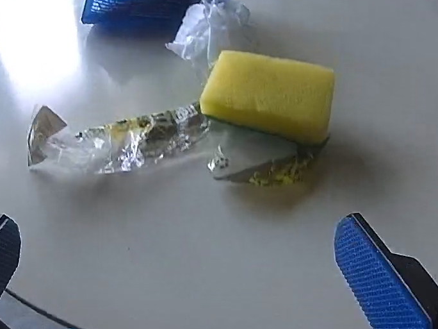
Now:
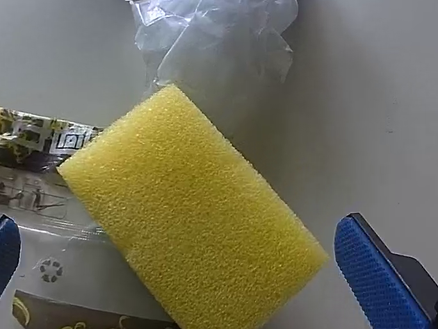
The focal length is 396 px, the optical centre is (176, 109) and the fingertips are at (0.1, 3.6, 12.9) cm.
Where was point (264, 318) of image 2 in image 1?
[329, 106]
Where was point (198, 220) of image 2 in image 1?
[274, 82]
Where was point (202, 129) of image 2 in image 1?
[249, 55]
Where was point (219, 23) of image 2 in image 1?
[222, 25]
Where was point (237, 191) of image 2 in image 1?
[281, 66]
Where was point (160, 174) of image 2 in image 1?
[246, 76]
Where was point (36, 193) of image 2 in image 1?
[184, 140]
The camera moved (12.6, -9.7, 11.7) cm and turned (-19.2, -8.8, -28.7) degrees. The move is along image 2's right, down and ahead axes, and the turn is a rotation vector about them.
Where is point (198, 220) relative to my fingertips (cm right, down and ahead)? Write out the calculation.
In image 1: (274, 82)
Lens distortion: small
Without the rotation = (274, 82) rotated by (19.2, 8.8, 28.7) degrees = (384, 16)
Disparity in y = 16 − 220 = -204 px
Pixels from centre = 16 − 109 = -93 px
Depth = (focal length × move down − pixels from centre × move ahead) ÷ disparity = (396 × (-9.7) − (-93) × 11.7) ÷ (-204) = (-3841.2 − (-1088.1)) ÷ (-204) = -2753.1 ÷ (-204) = 13.5 cm
Right of the camera = (x − centre x) × depth ÷ focal length = (198 − 176) × 13.5 ÷ 396 = 0.8 cm
Down from the camera = (y − centre y) × depth ÷ focal length = (220 − 109) × 13.5 ÷ 396 = 3.8 cm
Offset = (right, down, depth) − fingertips = (0.8, 3.8, 13.5) − (0.1, 3.6, 12.9) = (0.7, 0.2, 0.6) cm
Between the fingers? yes
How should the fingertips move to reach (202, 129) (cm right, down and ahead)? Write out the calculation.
In image 1: (249, 55)
Lens distortion: small
Without the rotation = (249, 55) rotated by (19.2, 8.8, 28.7) degrees = (378, -26)
Disparity in x = 378 − 202 = 176 px
Pixels from centre = 378 − 176 = 202 px
Depth = (focal length × move right − pixels from centre × move ahead) ÷ disparity = (396 × 12.6 − 202 × 11.7) ÷ 176 = (4989.6 − 2363.4) ÷ 176 = 2626.2 ÷ 176 = 14.9 cm
Right of the camera = (x − centre x) × depth ÷ focal length = (202 − 176) × 14.9 ÷ 396 = 1.0 cm
Down from the camera = (y − centre y) × depth ÷ focal length = (129 − 109) × 14.9 ÷ 396 = 0.8 cm
Offset = (right, down, depth) − fingertips = (1.0, 0.8, 14.9) − (0.1, 3.6, 12.9) = (0.9, -2.8, 2.0) cm
Between the fingers? no
